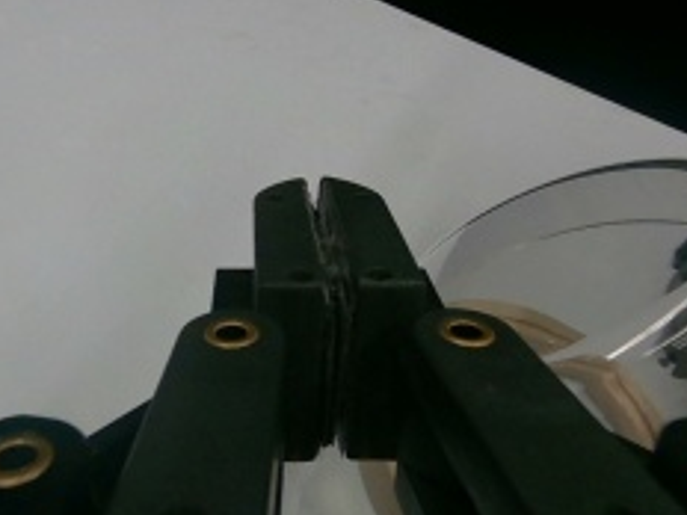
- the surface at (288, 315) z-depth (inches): 3
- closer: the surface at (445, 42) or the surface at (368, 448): surface at (368, 448)
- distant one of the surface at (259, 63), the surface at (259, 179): surface at (259, 63)
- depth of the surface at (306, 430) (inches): 3
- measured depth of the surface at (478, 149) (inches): 15
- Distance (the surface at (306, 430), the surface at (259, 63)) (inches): 13
